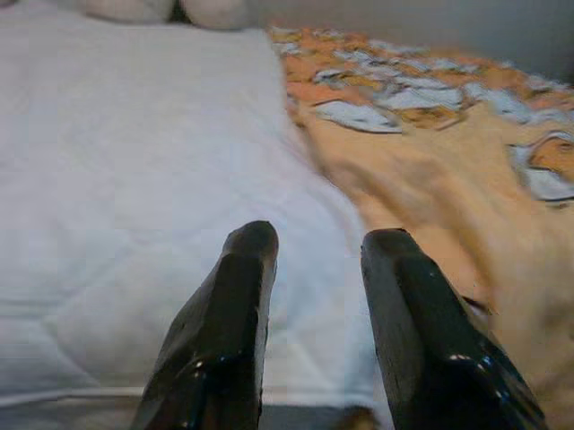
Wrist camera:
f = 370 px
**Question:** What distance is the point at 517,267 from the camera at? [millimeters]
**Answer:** That's 323 millimeters.

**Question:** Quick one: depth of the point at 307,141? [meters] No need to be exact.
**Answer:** Looks like 0.49 meters.

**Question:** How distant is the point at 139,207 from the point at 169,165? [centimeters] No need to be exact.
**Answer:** Close to 8 centimeters.

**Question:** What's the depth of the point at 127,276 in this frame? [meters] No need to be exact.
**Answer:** Roughly 0.28 meters from the viewpoint.

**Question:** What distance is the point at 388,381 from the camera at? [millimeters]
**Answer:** Estimated at 80 millimeters.

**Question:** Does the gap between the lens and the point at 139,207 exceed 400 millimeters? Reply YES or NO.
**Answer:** NO.

